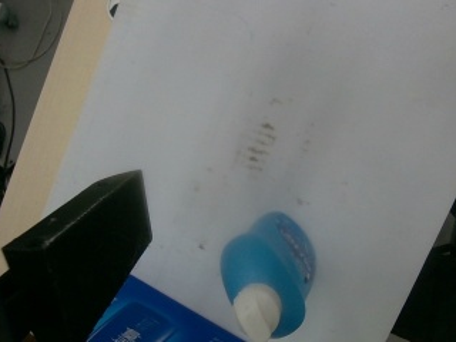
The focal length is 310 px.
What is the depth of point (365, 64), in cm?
37.3
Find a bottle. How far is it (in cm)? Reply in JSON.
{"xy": [268, 258], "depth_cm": 23.6}
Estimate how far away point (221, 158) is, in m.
0.406
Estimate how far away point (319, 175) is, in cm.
38.3
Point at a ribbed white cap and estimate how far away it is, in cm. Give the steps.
Location: (257, 302)
Opposite edges: (240, 321), (280, 302)
Apparent span = sqrt((280 - 240)^2 + (321 - 302)^2) = 44 px
Actual span ≈ 2.9 cm
Depth = focal length * actual span / apparent span = 310 * 2.9 / 44 = 20.4 cm
